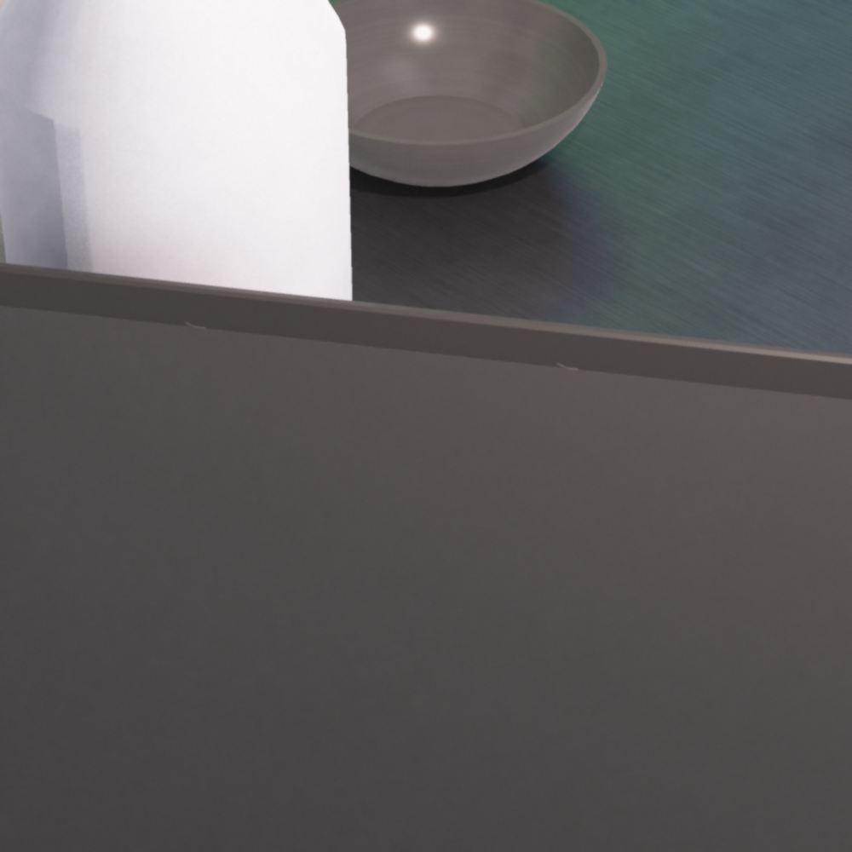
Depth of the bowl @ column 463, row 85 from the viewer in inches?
43.6
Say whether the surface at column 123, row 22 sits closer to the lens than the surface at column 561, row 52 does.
yes
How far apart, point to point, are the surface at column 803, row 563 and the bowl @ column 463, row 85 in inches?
21.2
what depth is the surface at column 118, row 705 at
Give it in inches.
25.2
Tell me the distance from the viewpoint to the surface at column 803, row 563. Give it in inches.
23.7
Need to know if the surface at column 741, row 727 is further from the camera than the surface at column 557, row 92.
no
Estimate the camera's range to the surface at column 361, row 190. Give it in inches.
41.5
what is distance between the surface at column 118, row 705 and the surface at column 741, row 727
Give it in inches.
5.8
